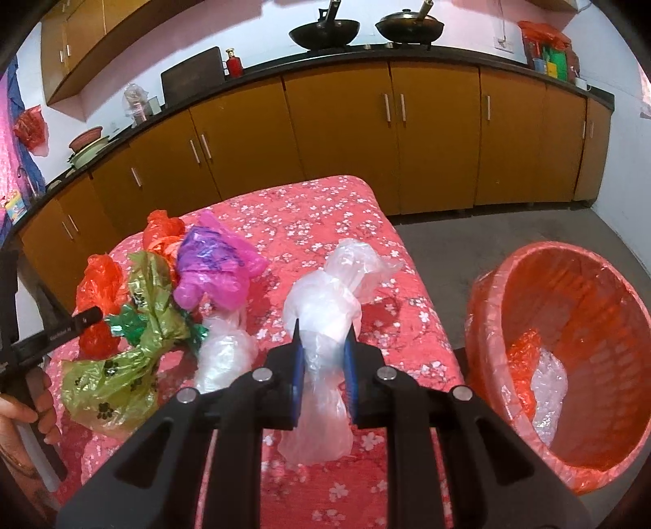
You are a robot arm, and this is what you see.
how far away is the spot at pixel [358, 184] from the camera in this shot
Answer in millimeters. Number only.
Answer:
370
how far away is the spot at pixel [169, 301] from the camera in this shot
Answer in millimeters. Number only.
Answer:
165
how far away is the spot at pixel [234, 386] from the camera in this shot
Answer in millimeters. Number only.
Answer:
69
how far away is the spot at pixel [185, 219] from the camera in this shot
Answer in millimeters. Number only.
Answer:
404
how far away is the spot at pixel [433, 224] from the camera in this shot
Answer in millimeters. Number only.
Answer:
1063
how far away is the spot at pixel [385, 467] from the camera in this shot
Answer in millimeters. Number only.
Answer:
105
